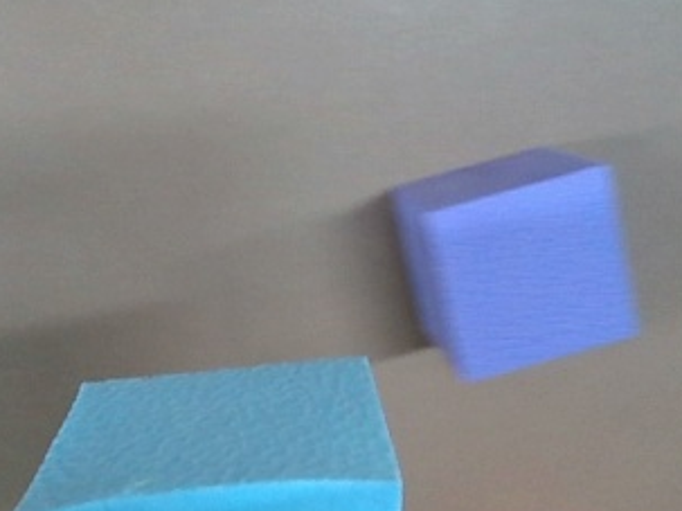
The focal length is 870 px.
**Question:** What depth would a depth sensor at the camera report for the surface at (374, 320)? No need to be exact. Spell it out.
**Answer:** three hundred forty-seven millimetres

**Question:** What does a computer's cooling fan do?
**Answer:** It moves air through the computer to keep its parts from overheating.

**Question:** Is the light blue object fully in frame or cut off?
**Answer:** Cut off at the bottom

**Question:** Camera-to-surface at (370, 190) range? No need to be exact. Spell it out.
**Answer:** three hundred thirty-four millimetres

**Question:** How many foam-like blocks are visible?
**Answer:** Two

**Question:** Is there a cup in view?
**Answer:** No, no cup

**Question:** What is the distance between the camera and the blue block at (212, 498)? No need to be exact. Spell it out.
**Answer:** one hundred twenty-five millimetres

**Question:** Determine whether the surface at (284, 201) is positioned farther from the camera than the purple block at (514, 264). (yes/no)
**Answer:** yes

